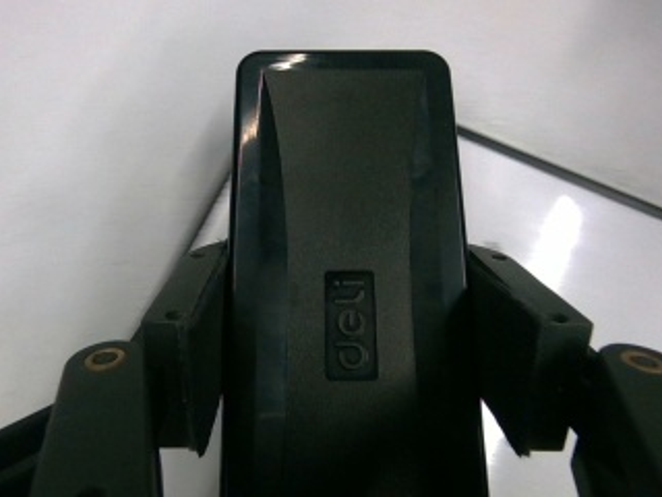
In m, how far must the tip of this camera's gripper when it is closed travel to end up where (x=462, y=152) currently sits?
0.055

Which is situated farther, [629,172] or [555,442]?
[629,172]

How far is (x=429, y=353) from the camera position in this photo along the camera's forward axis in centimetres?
8.0

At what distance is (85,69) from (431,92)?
117 mm

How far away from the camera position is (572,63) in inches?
5.79

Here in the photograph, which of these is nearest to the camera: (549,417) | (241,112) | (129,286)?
(549,417)

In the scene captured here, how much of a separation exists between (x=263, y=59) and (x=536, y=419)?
8.2cm

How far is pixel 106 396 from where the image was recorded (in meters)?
0.054

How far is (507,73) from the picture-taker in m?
0.146

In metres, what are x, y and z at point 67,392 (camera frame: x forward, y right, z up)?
(0.054, -0.033, -0.018)

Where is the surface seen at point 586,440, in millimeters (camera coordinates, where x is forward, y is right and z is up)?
(64, 35, -26)

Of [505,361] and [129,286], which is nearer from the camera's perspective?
[505,361]

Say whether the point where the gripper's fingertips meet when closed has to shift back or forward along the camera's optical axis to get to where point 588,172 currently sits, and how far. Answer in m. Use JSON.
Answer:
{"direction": "forward", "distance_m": 0.025}

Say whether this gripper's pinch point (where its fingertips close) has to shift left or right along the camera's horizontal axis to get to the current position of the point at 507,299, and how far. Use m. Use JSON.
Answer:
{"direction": "right", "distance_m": 0.026}

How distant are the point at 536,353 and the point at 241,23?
0.445 ft

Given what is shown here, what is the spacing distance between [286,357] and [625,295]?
0.330 ft

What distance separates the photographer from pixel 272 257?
82 mm

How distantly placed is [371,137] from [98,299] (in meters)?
0.092

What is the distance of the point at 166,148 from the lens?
13.7 cm

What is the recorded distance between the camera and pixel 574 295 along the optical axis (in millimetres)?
126

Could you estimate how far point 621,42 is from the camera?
5.88 inches

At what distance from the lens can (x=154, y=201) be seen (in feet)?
0.437

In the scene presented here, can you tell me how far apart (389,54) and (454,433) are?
0.074 meters

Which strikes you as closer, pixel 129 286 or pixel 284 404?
pixel 284 404

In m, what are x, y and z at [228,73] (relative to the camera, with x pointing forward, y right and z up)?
(0.144, -0.033, 0.057)

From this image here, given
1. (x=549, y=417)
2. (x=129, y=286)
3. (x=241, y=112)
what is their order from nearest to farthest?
1. (x=549, y=417)
2. (x=241, y=112)
3. (x=129, y=286)

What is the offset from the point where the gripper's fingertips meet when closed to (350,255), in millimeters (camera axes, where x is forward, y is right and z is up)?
(-30, 1, 6)
